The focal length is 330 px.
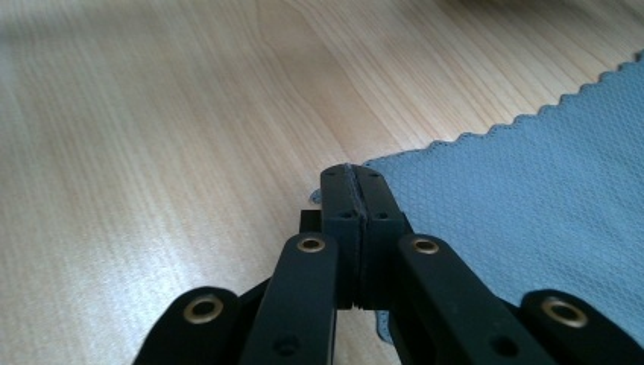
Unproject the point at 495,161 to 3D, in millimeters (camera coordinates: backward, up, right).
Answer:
(-129, 8, 68)

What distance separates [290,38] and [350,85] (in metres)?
0.035

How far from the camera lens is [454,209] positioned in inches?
4.67

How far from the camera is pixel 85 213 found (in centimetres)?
10.6

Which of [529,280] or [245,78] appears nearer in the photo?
[529,280]

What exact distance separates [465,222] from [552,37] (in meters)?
0.115

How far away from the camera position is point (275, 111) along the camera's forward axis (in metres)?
0.128

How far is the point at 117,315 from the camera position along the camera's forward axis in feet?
0.311

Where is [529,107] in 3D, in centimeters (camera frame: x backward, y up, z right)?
(-14.2, 3.2, 9.0)

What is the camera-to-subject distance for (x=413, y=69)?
144 millimetres

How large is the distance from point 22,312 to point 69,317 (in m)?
0.013

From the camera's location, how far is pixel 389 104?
135 millimetres

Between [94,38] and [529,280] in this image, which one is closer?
[529,280]

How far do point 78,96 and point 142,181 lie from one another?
45 mm

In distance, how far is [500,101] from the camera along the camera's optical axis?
0.141 meters

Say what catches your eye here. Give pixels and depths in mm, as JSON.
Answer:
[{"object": "cloth", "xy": [532, 166], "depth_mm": 129}]

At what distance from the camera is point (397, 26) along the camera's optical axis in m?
0.154
